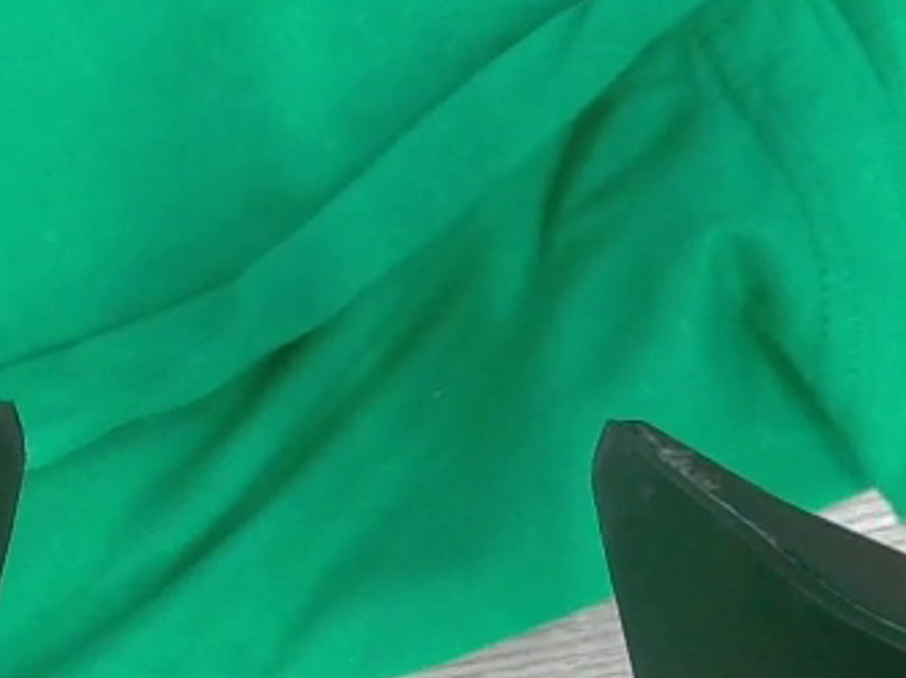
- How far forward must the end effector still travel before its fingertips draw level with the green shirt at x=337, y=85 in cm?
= 10.7
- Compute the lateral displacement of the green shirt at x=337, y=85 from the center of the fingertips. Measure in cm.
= right 0.6
